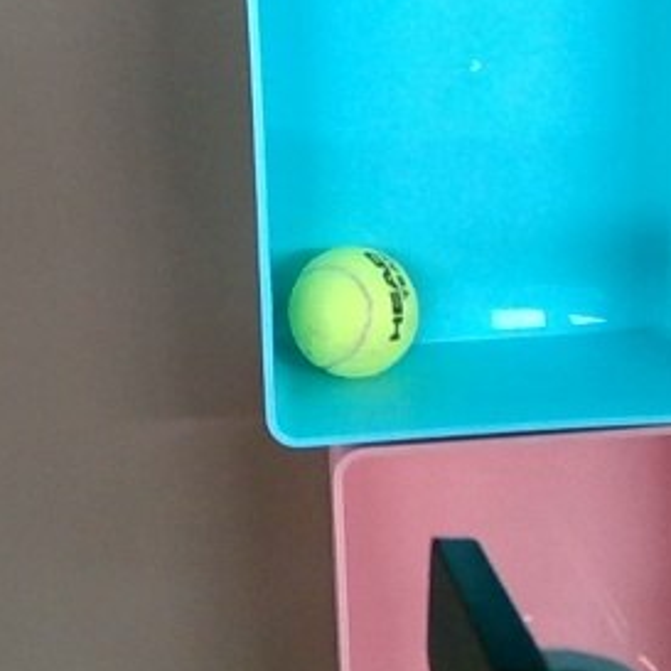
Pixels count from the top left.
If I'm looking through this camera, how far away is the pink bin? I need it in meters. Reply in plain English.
Seen from the camera, the pink bin lies at a depth of 0.555 meters.

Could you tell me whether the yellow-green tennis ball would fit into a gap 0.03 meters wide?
No

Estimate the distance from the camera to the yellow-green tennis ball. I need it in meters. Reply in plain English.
In this image, the depth of the yellow-green tennis ball is roughly 0.464 meters.

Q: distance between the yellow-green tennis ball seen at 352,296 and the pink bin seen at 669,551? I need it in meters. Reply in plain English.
The direct distance between the yellow-green tennis ball seen at 352,296 and the pink bin seen at 669,551 works out to 0.271 meters.

